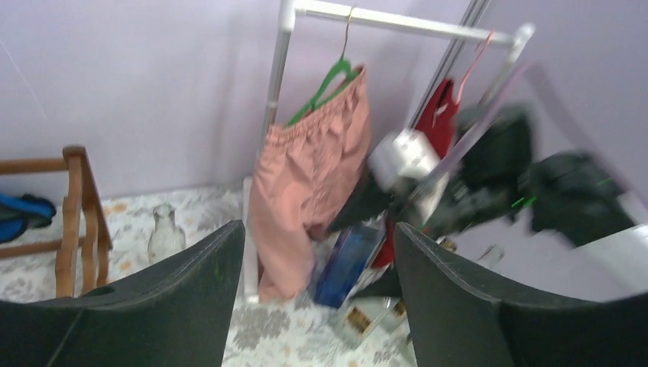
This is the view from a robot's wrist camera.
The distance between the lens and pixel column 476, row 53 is 35 in.
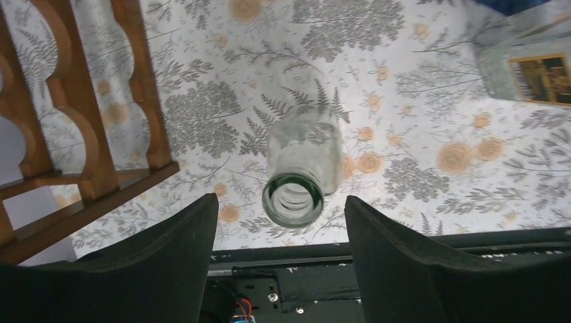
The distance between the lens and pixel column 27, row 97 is 17 in.
